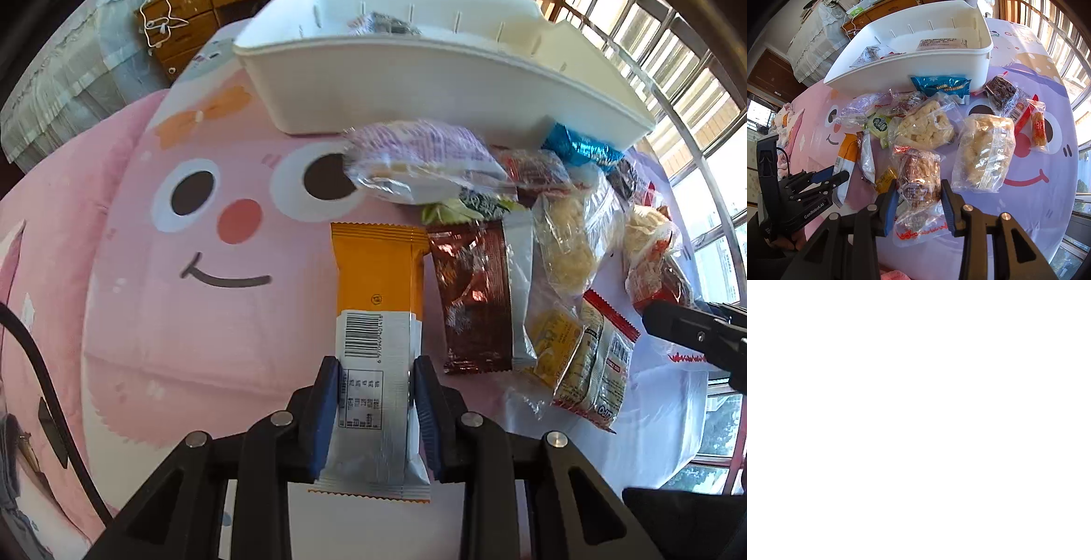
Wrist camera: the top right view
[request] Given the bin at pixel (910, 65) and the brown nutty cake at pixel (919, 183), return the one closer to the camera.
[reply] the brown nutty cake
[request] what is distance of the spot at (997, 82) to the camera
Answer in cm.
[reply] ~14.7 cm
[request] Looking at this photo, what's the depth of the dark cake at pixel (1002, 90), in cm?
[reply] ~14.3 cm
